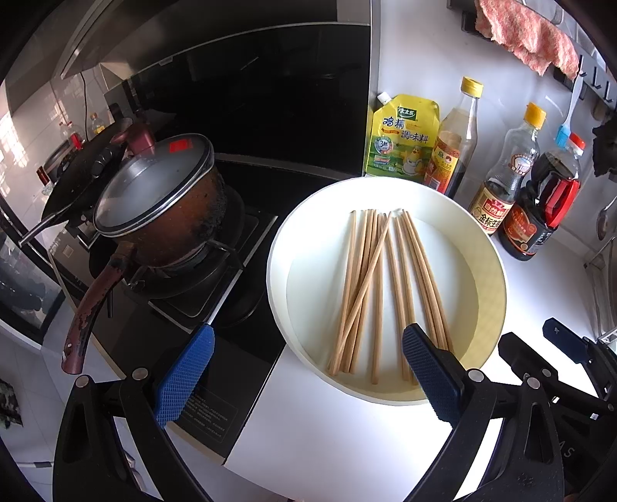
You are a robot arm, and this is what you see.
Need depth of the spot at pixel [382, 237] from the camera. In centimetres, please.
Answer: 31.6 cm
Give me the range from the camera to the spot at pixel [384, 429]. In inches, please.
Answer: 8.2 in
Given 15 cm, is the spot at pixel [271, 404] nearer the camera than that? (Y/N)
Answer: N
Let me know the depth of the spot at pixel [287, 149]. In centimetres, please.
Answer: 44.3 cm
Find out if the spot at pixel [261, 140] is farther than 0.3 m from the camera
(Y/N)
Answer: Y
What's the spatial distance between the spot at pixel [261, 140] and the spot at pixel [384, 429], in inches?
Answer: 21.1 in
